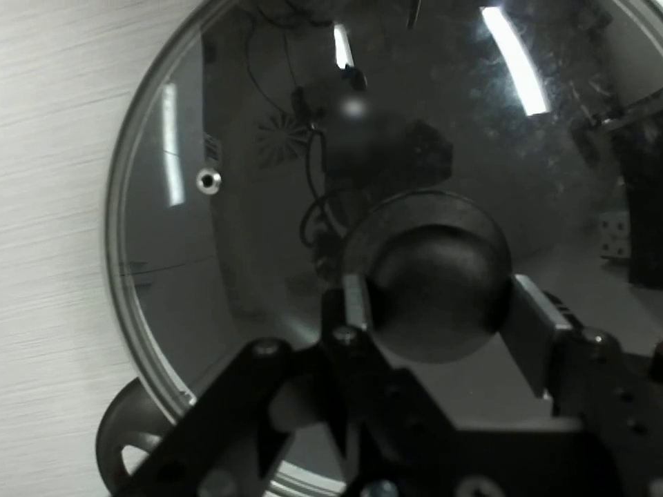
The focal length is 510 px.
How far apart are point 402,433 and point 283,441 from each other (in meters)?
0.043

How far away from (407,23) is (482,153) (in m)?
0.058

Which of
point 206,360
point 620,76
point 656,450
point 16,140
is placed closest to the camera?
point 656,450

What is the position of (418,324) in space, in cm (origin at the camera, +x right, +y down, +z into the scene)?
(2.8, 2.4, 16.0)

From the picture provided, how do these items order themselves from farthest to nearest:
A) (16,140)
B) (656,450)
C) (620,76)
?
(16,140), (620,76), (656,450)

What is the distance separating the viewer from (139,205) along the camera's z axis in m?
0.217

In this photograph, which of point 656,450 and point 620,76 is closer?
point 656,450

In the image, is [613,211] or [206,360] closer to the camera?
[613,211]

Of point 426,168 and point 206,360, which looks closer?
point 426,168

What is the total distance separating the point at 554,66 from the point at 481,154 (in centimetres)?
4.2

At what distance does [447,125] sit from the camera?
20.0 centimetres

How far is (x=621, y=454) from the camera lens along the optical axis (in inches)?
3.10

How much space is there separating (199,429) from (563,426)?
7.0cm

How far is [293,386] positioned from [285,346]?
0.034 feet

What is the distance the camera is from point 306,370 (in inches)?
4.74

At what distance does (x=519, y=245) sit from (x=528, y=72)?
0.224ft

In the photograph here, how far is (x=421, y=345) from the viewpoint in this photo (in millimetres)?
162

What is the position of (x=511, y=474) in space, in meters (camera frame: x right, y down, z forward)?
(0.030, 0.038, 0.084)

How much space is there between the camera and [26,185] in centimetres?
34.2

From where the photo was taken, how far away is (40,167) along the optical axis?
33.8cm

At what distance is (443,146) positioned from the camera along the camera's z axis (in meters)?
0.202

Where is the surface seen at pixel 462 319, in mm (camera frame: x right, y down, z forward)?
(41, 22, 159)

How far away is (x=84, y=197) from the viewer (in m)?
0.342
